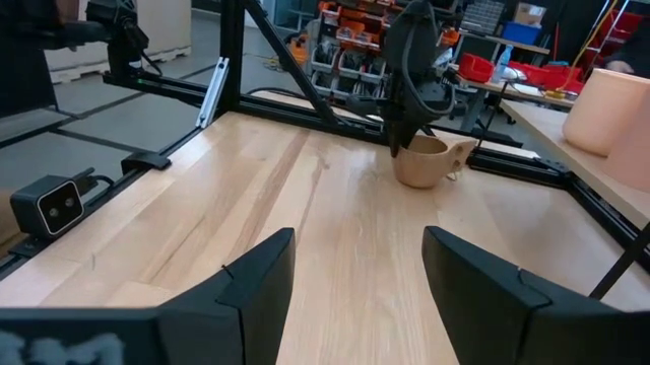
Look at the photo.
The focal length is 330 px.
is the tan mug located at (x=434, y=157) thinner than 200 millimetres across yes
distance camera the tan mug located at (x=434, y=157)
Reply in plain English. Close to 533 millimetres.
